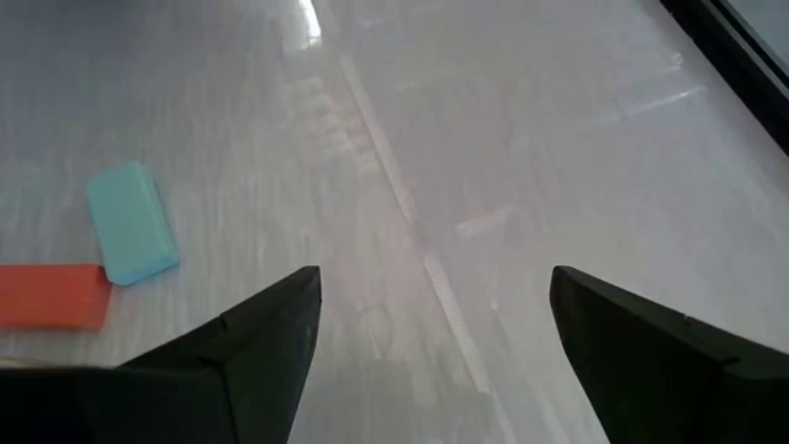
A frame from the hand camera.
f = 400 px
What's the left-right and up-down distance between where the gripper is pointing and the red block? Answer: Left: 6.9 inches; down: 1.8 inches.
